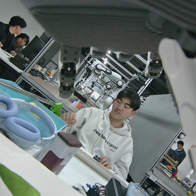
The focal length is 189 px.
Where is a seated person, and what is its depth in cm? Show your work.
Location: (107, 135)
Endpoints: (101, 109), (127, 174)
Size in pixels = √((127 - 101)² + (174 - 109)²) = 70 px
Actual size ≈ 50.9 cm
Depth = focal length · actual size / size in pixels = 189 · 50.9 / 70 = 137.4 cm
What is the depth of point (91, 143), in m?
1.317
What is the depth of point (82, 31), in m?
0.087
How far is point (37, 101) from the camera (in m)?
0.858
